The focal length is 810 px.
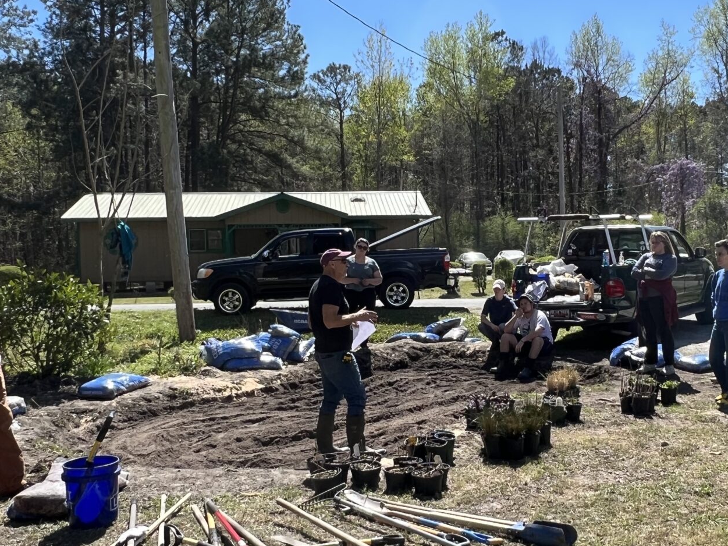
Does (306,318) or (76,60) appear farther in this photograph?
(76,60)

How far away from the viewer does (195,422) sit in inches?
334

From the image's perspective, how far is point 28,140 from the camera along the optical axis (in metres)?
47.1

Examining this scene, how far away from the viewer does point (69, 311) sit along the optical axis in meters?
10.2

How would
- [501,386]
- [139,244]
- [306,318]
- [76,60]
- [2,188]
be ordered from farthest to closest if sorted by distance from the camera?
[2,188] → [76,60] → [139,244] → [306,318] → [501,386]

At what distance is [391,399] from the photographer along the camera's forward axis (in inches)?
364

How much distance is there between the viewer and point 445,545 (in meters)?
4.55

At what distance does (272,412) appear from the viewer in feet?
28.9

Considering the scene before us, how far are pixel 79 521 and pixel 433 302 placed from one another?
14176 mm

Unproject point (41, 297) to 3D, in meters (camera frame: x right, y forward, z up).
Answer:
(-3.75, 10.01, -0.29)

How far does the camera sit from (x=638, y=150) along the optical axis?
46628 mm

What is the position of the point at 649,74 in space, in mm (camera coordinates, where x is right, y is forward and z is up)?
(15997, 44386, 11151)

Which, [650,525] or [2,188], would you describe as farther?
[2,188]

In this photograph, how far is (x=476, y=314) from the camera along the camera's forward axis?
51.1ft

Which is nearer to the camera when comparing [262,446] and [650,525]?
[650,525]

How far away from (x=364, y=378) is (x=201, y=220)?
1875 centimetres

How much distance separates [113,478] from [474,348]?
7.03 metres

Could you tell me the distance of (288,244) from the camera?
17701 mm

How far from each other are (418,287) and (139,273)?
46.6 ft

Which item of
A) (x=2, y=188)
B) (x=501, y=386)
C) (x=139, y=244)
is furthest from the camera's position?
(x=2, y=188)

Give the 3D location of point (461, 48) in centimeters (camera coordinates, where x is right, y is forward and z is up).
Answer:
(539, 4476, 1234)

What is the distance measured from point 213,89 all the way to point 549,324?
32.3m

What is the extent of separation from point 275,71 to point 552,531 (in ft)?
121
